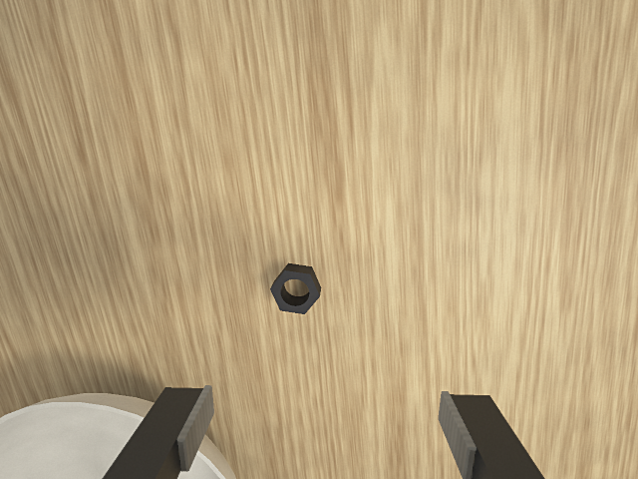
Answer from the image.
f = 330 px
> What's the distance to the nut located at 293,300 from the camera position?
20.0 centimetres from the camera.
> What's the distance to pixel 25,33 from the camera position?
17.8 centimetres from the camera.
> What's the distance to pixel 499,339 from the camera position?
20.5 centimetres from the camera.
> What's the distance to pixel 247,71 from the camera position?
17.6 centimetres from the camera.
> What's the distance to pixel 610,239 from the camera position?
18.6 centimetres from the camera.
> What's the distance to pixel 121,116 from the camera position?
18.6 centimetres from the camera.
